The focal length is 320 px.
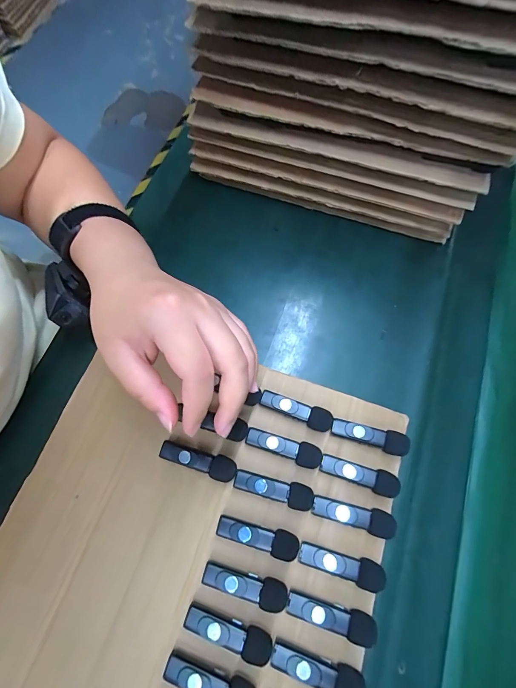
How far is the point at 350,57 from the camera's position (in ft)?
0.80

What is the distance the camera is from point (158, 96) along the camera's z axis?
1411mm

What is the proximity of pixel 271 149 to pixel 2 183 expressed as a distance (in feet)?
0.83

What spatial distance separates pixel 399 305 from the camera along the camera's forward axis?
33.0 cm

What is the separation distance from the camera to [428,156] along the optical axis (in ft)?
0.95

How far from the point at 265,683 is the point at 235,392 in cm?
21.7

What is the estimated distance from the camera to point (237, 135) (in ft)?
1.06

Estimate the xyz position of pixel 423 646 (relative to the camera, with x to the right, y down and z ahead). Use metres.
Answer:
(0.126, 0.230, 0.245)

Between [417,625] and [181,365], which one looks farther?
[417,625]

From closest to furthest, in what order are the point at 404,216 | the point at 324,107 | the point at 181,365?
the point at 181,365, the point at 324,107, the point at 404,216

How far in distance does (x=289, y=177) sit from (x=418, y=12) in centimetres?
15.6

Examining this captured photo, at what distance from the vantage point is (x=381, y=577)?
24.2 centimetres

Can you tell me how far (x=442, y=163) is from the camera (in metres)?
0.29

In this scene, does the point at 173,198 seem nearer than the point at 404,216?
No

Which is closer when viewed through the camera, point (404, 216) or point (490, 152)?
point (490, 152)

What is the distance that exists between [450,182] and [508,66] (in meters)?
0.09

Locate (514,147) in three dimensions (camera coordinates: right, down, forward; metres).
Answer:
(0.204, -0.156, 0.256)

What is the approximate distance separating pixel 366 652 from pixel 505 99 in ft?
1.36

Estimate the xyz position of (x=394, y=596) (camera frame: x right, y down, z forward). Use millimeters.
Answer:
(106, 195, 249)

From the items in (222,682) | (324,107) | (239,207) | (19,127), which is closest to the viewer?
(222,682)

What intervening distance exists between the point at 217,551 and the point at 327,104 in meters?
0.39

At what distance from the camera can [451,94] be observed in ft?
0.80

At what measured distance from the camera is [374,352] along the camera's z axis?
318mm
